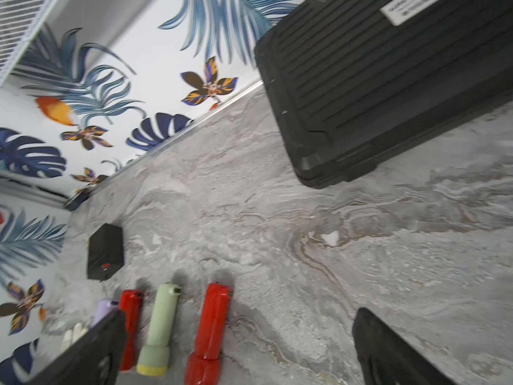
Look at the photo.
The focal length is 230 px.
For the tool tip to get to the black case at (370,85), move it 14.2 cm right, 7.0 cm up and 21.9 cm forward.
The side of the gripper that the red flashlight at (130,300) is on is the left.
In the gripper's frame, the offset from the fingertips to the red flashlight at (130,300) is 21.1 cm left, 28.0 cm down and 24.1 cm forward.
